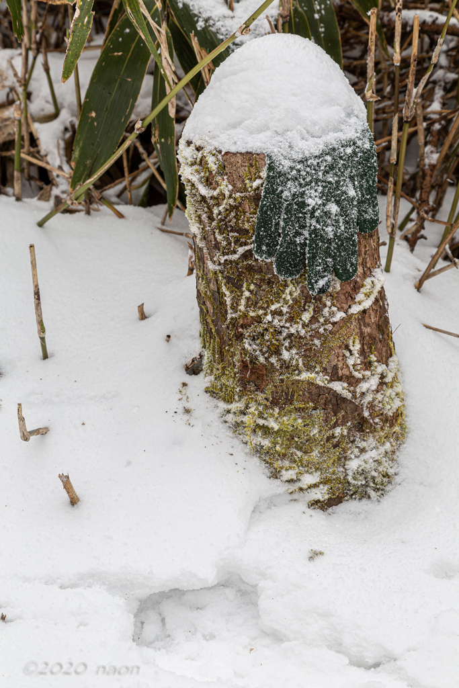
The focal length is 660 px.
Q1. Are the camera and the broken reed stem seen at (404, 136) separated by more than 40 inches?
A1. No

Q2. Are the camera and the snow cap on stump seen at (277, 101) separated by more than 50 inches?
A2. No

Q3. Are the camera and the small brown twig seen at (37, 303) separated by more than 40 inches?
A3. No

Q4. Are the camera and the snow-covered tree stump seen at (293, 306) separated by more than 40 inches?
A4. No

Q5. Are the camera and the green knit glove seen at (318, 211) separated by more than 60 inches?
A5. No

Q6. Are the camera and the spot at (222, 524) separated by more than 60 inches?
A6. No

